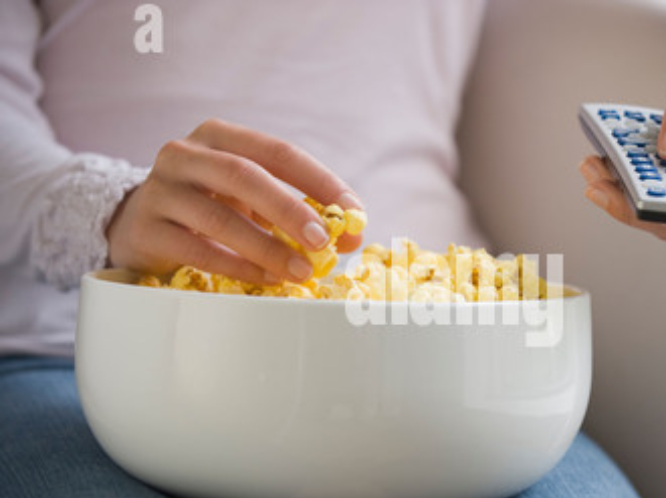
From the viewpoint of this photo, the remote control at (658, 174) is 0.74 m away.
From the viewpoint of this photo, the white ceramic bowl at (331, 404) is 0.68 m away.
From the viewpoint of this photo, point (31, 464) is 0.78 m away.
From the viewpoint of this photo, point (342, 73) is 1.07 m away.
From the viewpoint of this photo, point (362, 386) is 0.68 m away.
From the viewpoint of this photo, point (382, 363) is 0.68 m away.
